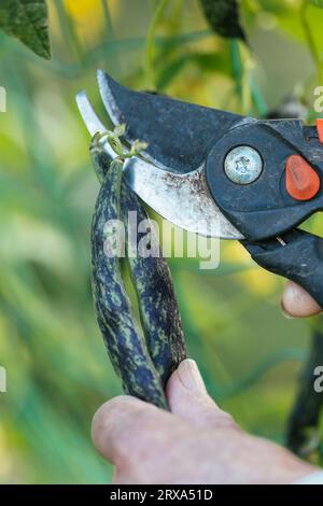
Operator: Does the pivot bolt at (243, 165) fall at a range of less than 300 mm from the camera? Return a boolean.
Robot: false
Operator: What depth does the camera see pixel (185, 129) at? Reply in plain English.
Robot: Seen from the camera, pixel (185, 129) lies at a depth of 478 mm.
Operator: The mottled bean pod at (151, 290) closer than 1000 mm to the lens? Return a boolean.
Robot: true
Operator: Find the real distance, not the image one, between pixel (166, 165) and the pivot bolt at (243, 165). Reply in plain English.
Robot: A straight line from pixel (166, 165) to the pivot bolt at (243, 165) would be 26 mm long.
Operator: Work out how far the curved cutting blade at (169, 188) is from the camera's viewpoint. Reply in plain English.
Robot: The distance between the lens and the curved cutting blade at (169, 188) is 465 mm.
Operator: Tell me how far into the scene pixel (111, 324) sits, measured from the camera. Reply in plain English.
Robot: The camera is separated from pixel (111, 324) by 440 mm.
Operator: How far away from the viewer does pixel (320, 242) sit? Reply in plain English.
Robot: Pixel (320, 242) is at a depth of 462 mm.
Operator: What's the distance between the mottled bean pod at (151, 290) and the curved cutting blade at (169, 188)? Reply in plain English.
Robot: As the crow flies, the mottled bean pod at (151, 290) to the curved cutting blade at (169, 188) is 36 mm.
